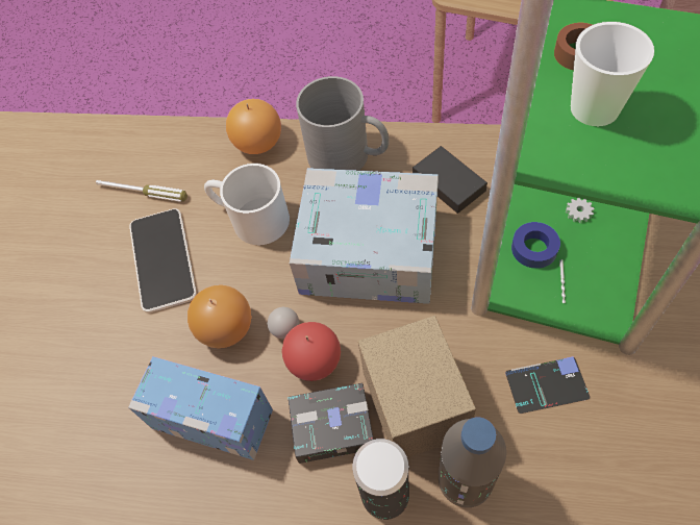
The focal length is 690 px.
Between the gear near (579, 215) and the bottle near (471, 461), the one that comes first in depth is the bottle.
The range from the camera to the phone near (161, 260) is 930 mm.
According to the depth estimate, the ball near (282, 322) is 836 mm from the camera.
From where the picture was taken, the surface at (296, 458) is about 767 mm away.
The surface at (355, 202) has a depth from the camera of 861 mm.
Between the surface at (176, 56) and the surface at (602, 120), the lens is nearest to the surface at (602, 120).
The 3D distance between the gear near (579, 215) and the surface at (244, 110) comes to 480 mm.
